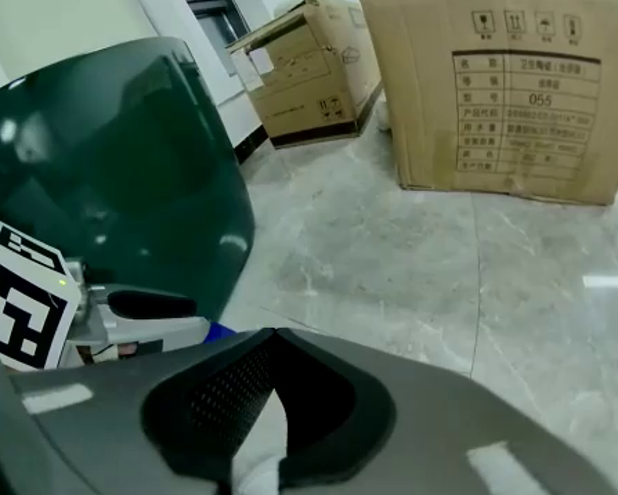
From where this photo was taken, how far away is the surface at [252, 274] (centimeters)? Round it.
51
Tell me whether the surface at [263, 191] is closer to the camera than the surface at [447, 321]. Yes or no?
no
Camera-to-surface at [120, 201] range (centimeters)? Round it.
24
what is distance of the surface at [447, 143] to the camera
Measure in centimeters. Round it.
36
